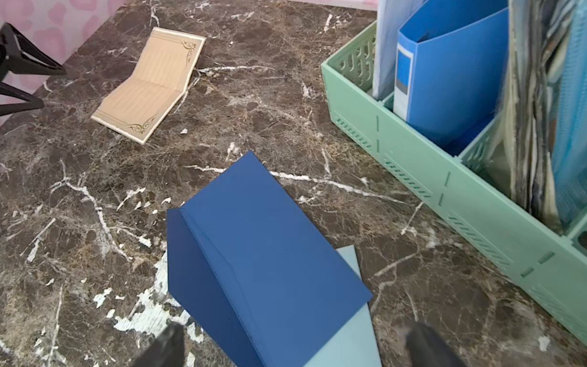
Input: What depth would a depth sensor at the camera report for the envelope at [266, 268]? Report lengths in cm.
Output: 33.7 cm
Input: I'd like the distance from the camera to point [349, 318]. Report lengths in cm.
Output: 29.7 cm
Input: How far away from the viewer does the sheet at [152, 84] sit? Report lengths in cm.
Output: 52.0 cm
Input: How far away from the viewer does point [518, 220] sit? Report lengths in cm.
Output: 22.6 cm
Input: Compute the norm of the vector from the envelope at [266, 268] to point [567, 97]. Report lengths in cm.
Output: 27.2 cm
